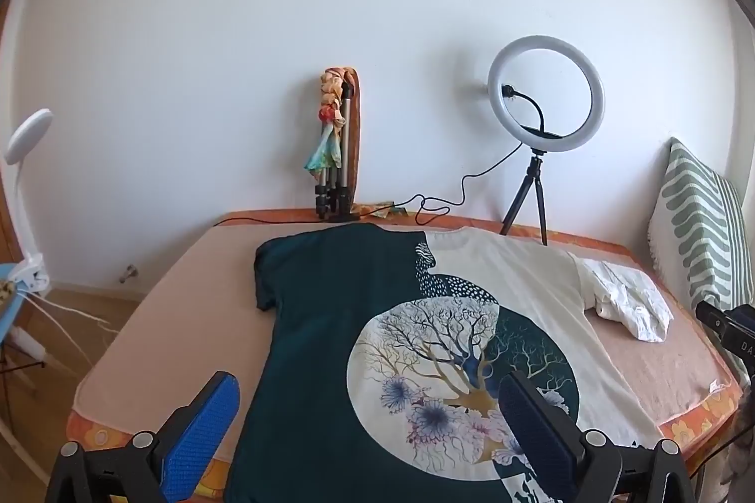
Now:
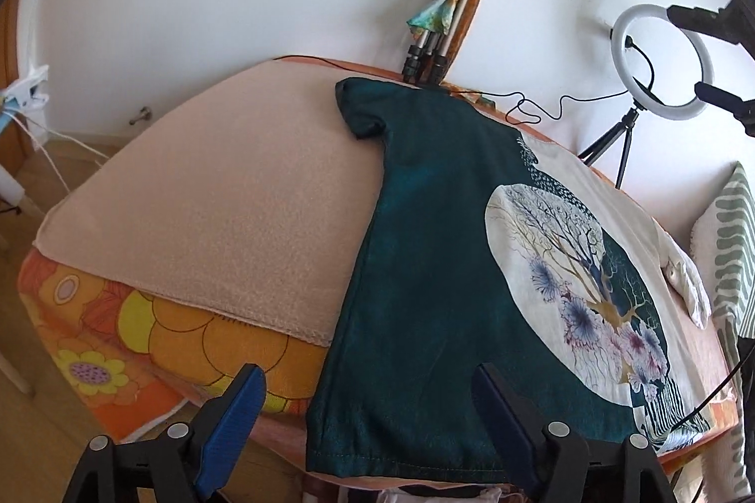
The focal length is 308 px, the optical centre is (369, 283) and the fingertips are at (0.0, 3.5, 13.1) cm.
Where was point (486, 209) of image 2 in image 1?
[353, 347]
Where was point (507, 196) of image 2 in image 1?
[381, 325]
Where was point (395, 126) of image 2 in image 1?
[288, 292]
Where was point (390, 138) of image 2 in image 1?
[280, 308]
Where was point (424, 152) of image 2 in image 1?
[309, 309]
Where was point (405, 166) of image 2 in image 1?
[290, 330]
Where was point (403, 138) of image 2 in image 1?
[293, 302]
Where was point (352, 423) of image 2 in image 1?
out of view
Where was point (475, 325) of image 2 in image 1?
[321, 444]
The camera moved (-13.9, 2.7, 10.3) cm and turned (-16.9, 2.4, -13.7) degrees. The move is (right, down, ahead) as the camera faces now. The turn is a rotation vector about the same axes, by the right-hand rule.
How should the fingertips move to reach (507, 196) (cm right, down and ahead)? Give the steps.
In image 1: (381, 325)
Lens distortion: too large to triangulate
Depth by eye: about 27.6 cm
Right of the camera: about 13.7 cm
Down from the camera: about -8.6 cm
From the fingertips = (right, down, depth) - fingertips = (13.7, -8.6, 27.6) - (0.0, 3.5, 13.1) = (13.7, -12.1, 14.5) cm
Between the fingers? no
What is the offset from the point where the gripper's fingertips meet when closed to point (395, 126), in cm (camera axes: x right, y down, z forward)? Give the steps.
In image 1: (288, 292)
Lens distortion: large, but it mostly cancels out here
With the camera's turn undone = (288, 292) rotated by (16.9, -2.4, 13.7) degrees = (281, 177)
Shift in x = 281 - 395 = -114 px
Pixels from centre = 281 - 369 = -88 px
Depth = (focal length * move right - pixels from centre * move ahead) / shift = (308 * (-13.9) - (-88) * 10.3) / (-114) = (-4281.2 - (-906.4)) / (-114) = -3374.8 / (-114) = 29.6 cm
Right of the camera: about 2.7 cm
Down from the camera: about -16.6 cm
From the fingertips = (right, down, depth) - fingertips = (2.7, -16.6, 29.6) - (0.0, 3.5, 13.1) = (2.7, -20.1, 16.5) cm
Between the fingers? no
